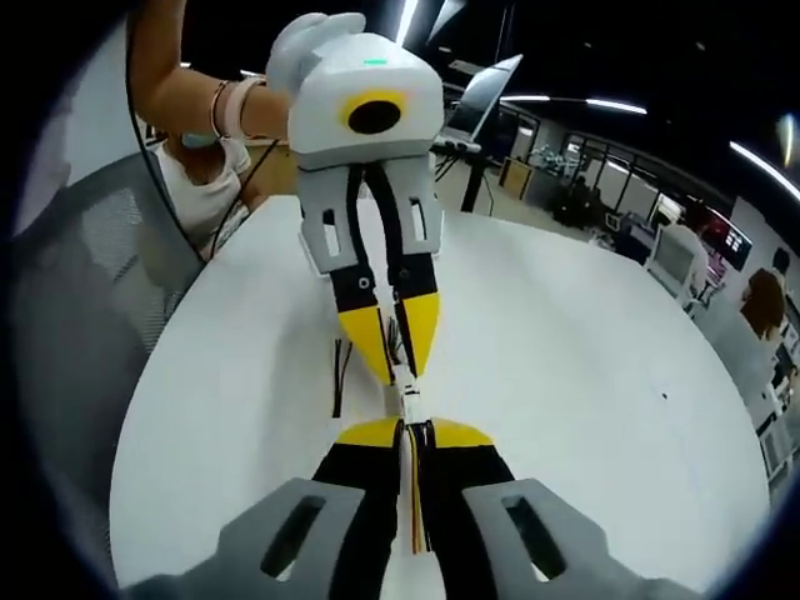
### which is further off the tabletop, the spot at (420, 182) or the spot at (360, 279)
It's the spot at (420, 182).

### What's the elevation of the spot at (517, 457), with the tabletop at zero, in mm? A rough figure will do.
Its height is 0mm.

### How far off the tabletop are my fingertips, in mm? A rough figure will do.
The tips are 50mm up.

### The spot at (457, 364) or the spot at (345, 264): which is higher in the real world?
It's the spot at (345, 264).

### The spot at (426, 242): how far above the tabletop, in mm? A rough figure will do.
It's 109mm up.

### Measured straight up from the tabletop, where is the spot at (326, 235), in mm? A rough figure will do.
It's 107mm up.

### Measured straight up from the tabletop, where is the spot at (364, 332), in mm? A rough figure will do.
Its height is 70mm.

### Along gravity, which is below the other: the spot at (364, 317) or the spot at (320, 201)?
The spot at (364, 317) is lower.

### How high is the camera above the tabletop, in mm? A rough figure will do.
The camera is at 169mm.

